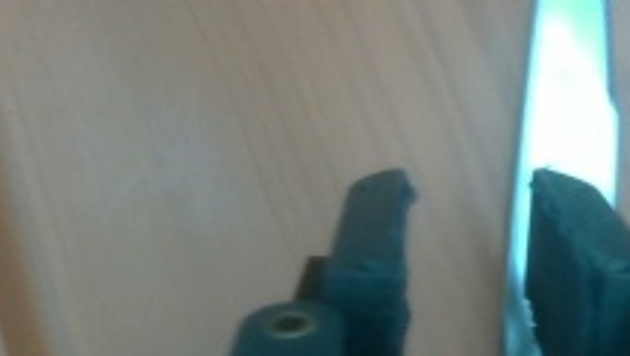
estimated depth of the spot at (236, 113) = 0.156 m.
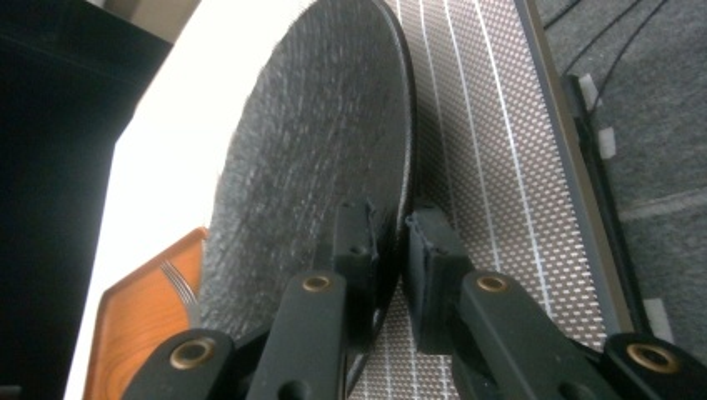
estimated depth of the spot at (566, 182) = 0.109 m.
